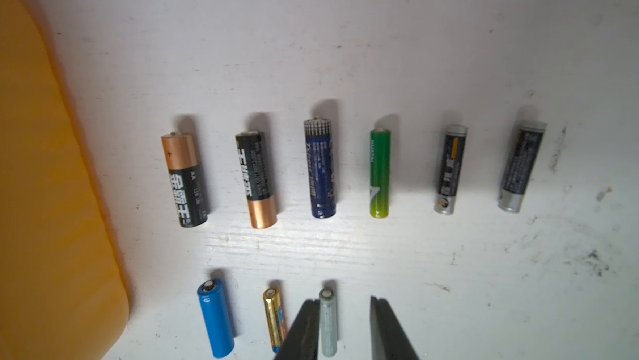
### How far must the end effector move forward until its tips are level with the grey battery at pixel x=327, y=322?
3.4 centimetres.

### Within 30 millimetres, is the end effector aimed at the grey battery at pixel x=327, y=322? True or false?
False.

